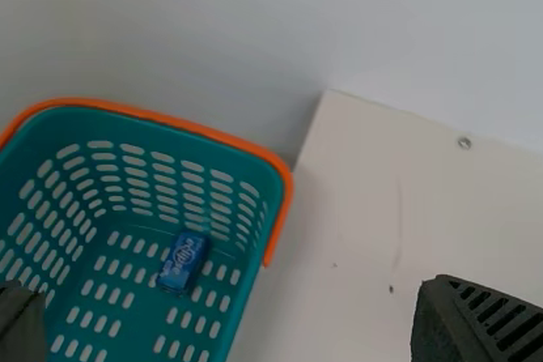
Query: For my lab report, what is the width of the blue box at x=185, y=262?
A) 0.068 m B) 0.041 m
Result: B) 0.041 m
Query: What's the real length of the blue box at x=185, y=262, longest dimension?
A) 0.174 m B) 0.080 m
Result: B) 0.080 m
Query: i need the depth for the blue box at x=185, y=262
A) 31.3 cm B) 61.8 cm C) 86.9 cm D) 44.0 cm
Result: B) 61.8 cm
